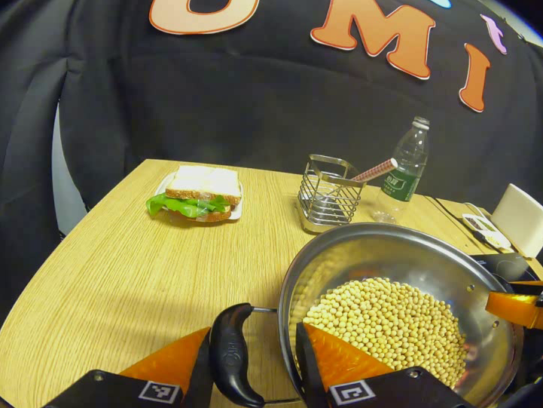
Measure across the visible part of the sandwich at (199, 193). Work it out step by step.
True size ≈ 10.9 cm
Opposite edges: (165, 189), (240, 198)
Size in pixels = √((240 - 165)² + (198 - 189)²) = 76 px
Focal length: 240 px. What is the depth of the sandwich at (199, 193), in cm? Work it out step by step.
Depth = focal length · true size / size in pixels = 240 · 10.9 / 76 = 34.4 cm
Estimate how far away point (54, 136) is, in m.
0.43
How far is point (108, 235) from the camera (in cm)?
28.0
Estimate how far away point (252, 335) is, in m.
0.19
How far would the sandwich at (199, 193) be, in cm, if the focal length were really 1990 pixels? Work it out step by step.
Depth = focal length · true size / size in pixels = 1990 · 10.9 / 76 = 285.4 cm
